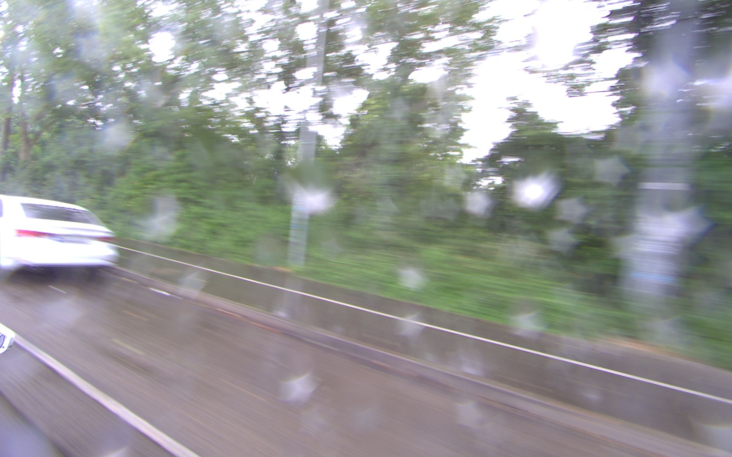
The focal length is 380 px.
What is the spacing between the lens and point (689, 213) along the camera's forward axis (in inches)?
280

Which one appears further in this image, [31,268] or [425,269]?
[425,269]

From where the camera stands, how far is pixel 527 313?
23.3 ft

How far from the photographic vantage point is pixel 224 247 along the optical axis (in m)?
11.6

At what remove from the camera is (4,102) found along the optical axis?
1885 cm

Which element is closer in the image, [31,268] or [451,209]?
[31,268]

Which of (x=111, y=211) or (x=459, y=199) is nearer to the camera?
(x=459, y=199)

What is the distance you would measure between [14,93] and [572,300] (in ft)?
86.1

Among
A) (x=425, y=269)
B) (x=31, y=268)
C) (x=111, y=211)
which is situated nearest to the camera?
(x=31, y=268)

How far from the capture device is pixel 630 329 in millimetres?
7210

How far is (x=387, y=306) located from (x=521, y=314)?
2.88 meters

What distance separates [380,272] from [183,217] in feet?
25.2

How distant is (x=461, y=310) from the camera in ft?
25.0

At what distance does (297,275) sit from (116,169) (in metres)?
11.6

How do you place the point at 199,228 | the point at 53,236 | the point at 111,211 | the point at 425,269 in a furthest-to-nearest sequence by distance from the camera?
the point at 111,211 > the point at 199,228 > the point at 425,269 > the point at 53,236

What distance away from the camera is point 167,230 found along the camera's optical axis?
13.4 m

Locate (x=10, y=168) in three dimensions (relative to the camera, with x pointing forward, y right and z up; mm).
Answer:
(25123, -23824, 4501)

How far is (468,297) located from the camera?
25.2ft

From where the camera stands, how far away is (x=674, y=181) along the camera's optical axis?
7045 mm

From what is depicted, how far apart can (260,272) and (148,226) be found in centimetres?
564

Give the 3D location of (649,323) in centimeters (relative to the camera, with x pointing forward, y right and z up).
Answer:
(691, 517, -151)

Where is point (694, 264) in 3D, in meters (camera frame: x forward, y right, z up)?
(7.64, 6.64, -0.51)

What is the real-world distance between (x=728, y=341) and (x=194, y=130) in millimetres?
18391
